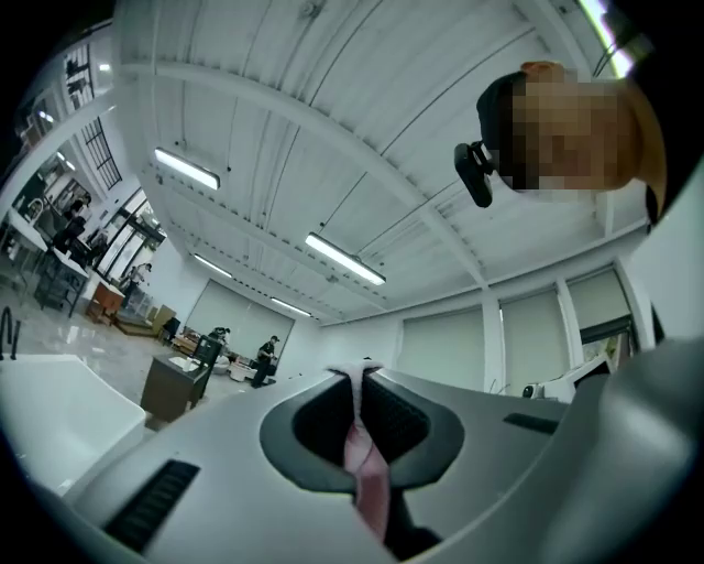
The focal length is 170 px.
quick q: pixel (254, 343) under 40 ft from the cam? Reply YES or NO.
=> YES
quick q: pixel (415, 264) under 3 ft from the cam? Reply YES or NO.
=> NO
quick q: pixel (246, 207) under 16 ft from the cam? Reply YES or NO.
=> YES
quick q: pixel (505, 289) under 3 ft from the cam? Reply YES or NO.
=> NO
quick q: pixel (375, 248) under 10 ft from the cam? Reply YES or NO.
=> YES
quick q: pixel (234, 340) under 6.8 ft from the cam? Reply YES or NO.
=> NO
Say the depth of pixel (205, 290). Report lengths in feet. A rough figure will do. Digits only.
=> 13
